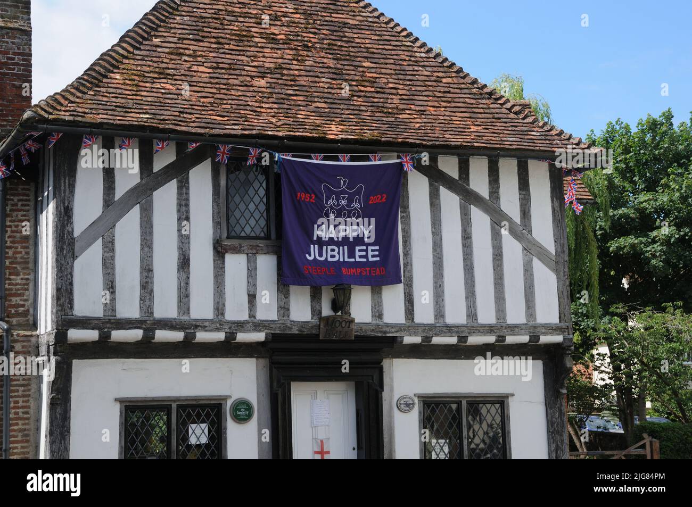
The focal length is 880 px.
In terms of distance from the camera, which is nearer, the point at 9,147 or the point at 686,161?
the point at 9,147

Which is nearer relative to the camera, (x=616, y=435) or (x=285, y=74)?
(x=285, y=74)

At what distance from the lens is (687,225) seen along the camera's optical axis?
80.1ft

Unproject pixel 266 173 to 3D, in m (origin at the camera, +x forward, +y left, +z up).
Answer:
(11.26, 1.02, 1.02)

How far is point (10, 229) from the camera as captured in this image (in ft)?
38.1

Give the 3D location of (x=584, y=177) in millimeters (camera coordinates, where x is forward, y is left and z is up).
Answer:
(19859, -5370, 1716)

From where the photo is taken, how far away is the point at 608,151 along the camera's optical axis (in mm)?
26719

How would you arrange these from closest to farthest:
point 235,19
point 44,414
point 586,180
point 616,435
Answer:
1. point 44,414
2. point 235,19
3. point 586,180
4. point 616,435

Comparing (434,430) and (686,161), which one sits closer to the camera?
(434,430)

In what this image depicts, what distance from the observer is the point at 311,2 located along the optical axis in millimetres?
13391

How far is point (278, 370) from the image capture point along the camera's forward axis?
10.9 meters

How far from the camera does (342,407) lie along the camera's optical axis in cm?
1139

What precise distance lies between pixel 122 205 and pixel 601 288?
18.3m

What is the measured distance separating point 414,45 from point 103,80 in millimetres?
4801

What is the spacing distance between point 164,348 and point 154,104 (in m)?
2.97

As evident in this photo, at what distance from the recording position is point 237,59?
12.0 meters

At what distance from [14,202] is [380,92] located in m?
5.13

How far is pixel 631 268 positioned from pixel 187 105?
18215 mm

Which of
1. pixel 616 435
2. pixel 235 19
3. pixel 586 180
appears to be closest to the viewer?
pixel 235 19

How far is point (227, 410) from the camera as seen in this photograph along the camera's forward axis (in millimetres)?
10734

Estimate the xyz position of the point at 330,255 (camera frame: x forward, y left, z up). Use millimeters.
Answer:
(10922, 188, -26)

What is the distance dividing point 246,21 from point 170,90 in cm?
225

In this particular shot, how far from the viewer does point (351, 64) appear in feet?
41.1
